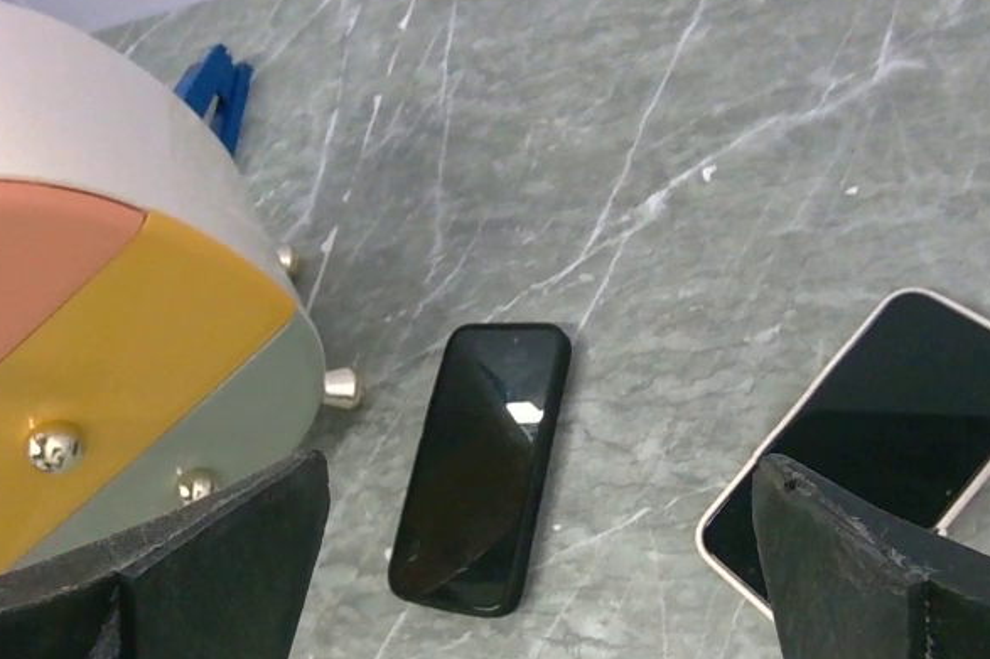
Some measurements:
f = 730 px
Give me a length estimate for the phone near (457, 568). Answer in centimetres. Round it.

15

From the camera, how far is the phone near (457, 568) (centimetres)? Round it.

35

